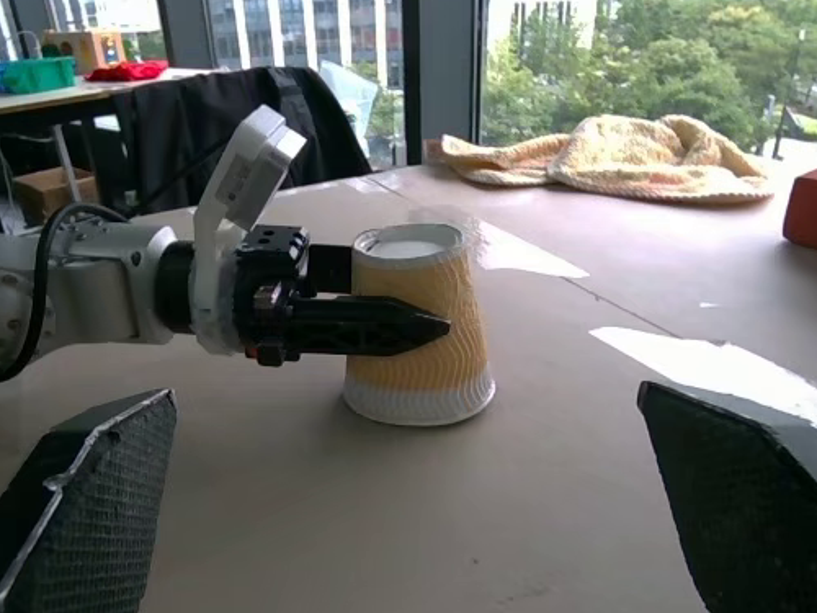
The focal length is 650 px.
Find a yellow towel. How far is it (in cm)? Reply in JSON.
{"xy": [670, 159], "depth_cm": 64.5}
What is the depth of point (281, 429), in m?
0.313
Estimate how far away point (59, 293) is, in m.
0.295
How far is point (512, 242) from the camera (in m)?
0.505
